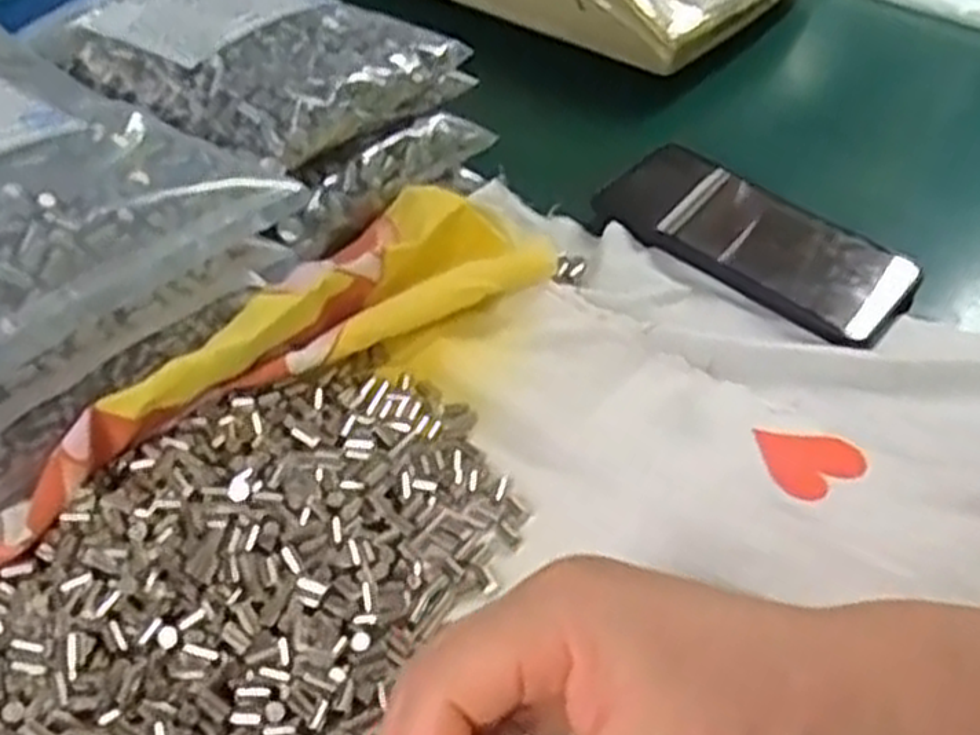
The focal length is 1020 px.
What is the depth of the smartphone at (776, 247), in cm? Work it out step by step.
Edge pixels: (618, 178), (901, 315)
Physical size parallel to the image plane ≈ 16.3 cm
Size in pixels = √((901 − 618)² + (315 − 178)²) = 314 px
Depth = focal length × physical size / size in pixels = 1020 × 16.3 / 314 = 52.9 cm
